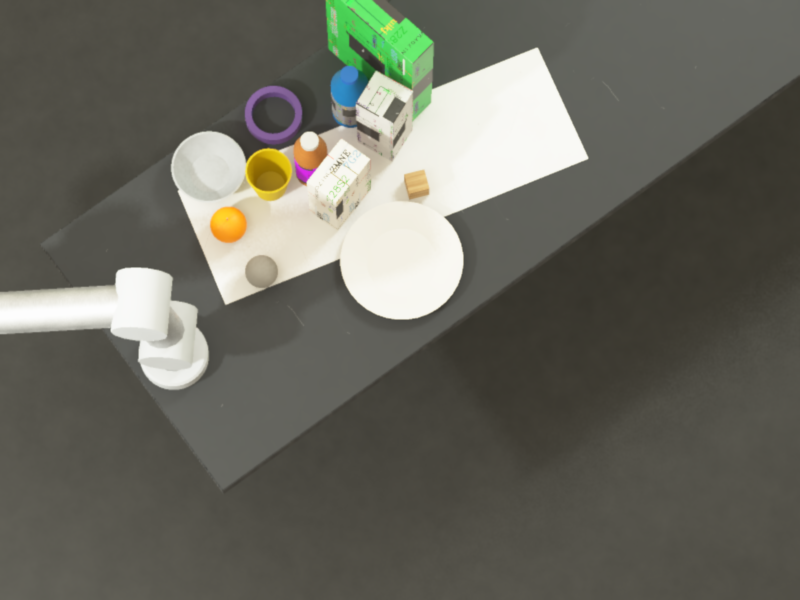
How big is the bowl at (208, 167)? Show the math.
Physical size: about 12.6 cm
Endpoints: (171, 167), (244, 167)
Apparent size = 244 - 171 = 73 px
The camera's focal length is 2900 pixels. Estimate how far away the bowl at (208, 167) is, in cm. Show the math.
Depth = focal length * physical size / apparent size = 2900 * 12.6 / 73 = 500.5 cm
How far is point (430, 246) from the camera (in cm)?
499.5
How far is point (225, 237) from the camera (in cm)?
495.6
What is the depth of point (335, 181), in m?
4.849
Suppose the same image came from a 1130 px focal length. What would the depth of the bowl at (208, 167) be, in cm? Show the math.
Depth = focal length * physical size / apparent size = 1130 * 12.6 / 73 = 195.0 cm
